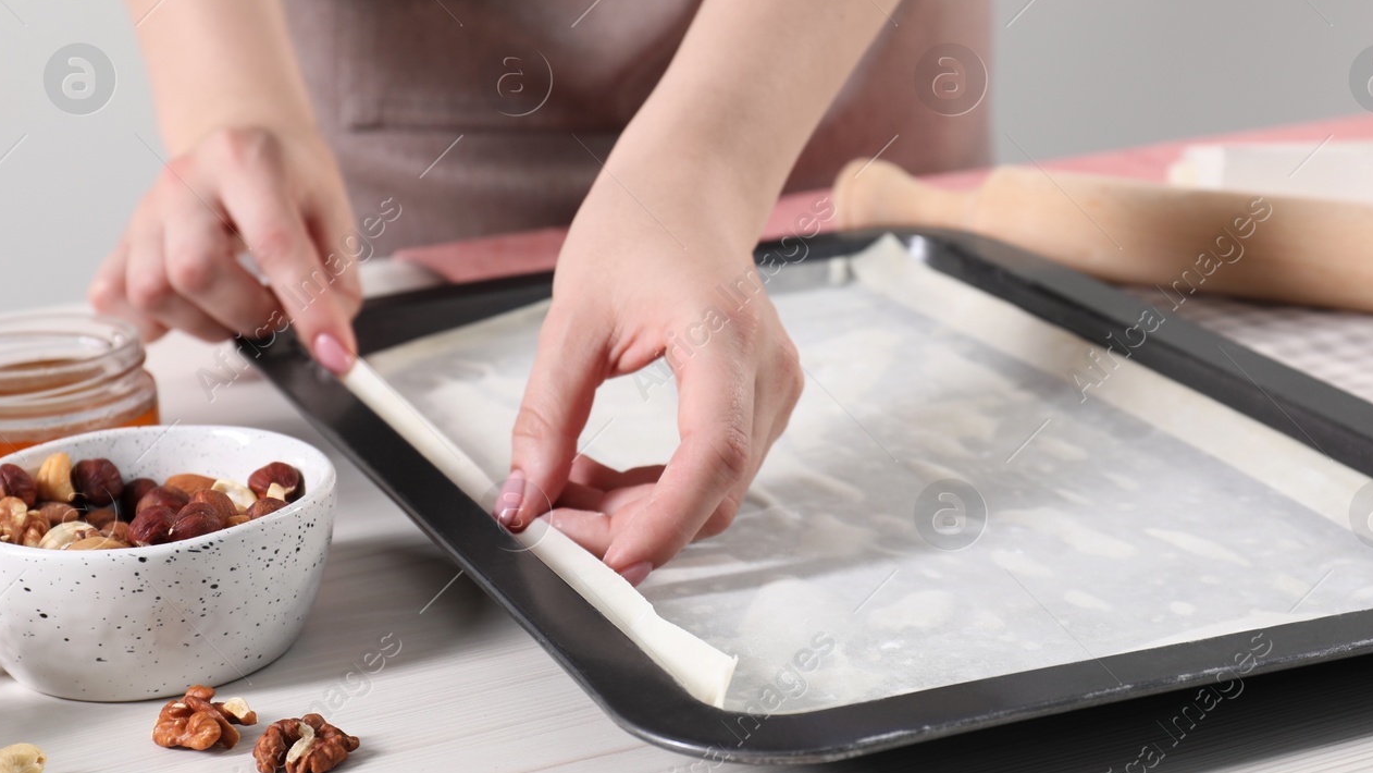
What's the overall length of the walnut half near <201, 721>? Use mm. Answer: 27
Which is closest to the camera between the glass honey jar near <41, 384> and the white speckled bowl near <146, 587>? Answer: white speckled bowl
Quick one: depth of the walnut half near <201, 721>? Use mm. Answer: 620
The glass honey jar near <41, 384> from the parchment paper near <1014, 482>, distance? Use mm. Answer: 321
